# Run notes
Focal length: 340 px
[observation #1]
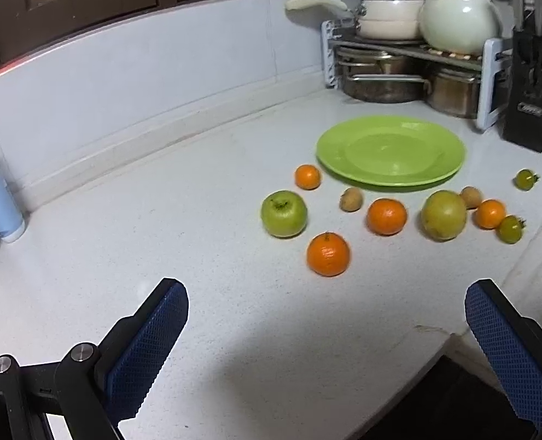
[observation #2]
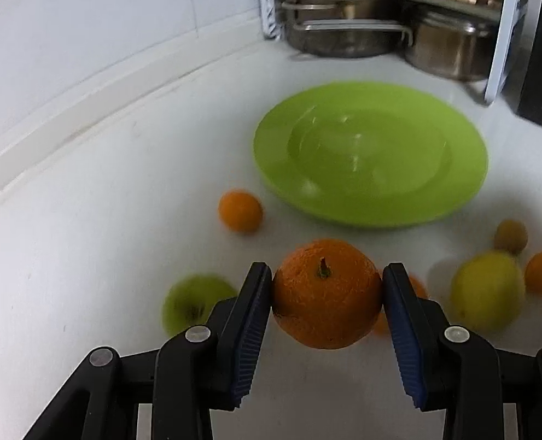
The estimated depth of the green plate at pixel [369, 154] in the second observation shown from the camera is 12 in.
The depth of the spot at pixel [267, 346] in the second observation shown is 8 in.
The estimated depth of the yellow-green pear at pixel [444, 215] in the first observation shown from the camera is 12 in.
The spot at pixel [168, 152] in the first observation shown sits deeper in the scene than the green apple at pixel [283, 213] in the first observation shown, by 10 in.
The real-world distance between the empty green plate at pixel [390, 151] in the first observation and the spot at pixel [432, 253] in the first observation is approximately 8 in.
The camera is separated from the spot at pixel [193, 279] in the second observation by 7 in.
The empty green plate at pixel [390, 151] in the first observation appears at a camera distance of 19 in.
